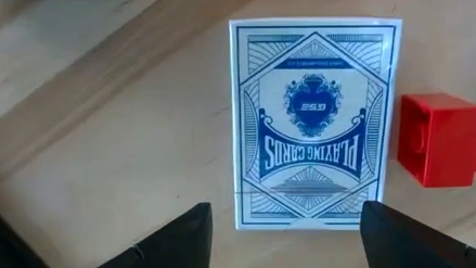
is the blue-and-white playing card box thinner than 9 cm across
(Y/N)

Y

dist the blue-and-white playing card box located at (314, 124) to the red brick located at (441, 141) in centimeters? Leave out the unit.

4.8

How far back from the lens is the red brick in centimeters? Leave out the unit.

13.3

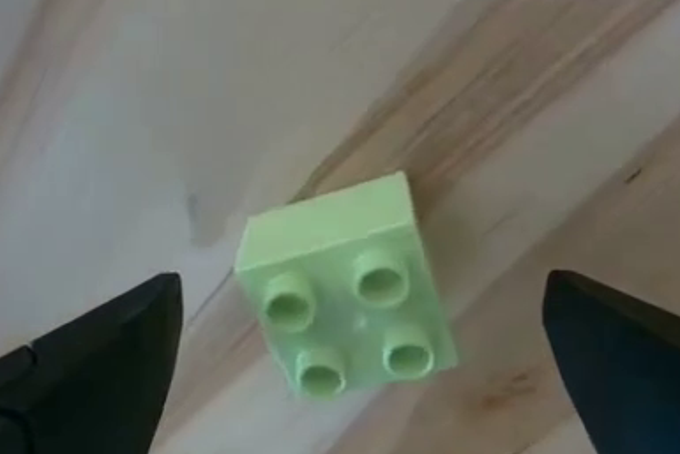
How far back from the lens is the brick in centimeters? Leave out the unit.

9.7

